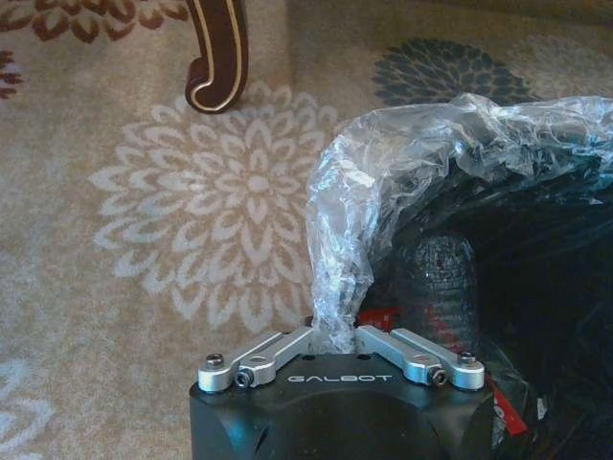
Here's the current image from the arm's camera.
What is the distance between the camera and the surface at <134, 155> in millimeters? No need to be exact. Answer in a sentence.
The z-distance from the camera to the surface at <134, 155> is 561 mm.
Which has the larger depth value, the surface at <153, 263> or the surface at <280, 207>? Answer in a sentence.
Comparing the surface at <153, 263> with the surface at <280, 207>, the object at greater depth is the surface at <280, 207>.
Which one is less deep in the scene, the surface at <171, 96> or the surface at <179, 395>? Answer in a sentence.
In this photo, of the surface at <171, 96> and the surface at <179, 395>, the one closer to the camera is the surface at <179, 395>.
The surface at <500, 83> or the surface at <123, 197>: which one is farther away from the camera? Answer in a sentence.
Between the surface at <500, 83> and the surface at <123, 197>, the greater distance from the camera belongs to the surface at <500, 83>.
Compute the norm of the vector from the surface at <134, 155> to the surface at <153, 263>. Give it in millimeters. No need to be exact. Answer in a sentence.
The Euclidean distance from the surface at <134, 155> to the surface at <153, 263> measures 181 mm.
